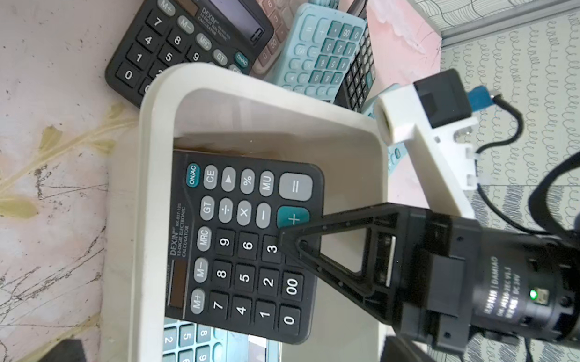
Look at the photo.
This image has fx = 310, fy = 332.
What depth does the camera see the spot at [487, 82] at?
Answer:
806 mm
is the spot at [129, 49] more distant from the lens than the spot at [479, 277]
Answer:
Yes
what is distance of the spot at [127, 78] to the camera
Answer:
242 mm
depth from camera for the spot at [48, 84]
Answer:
211 mm
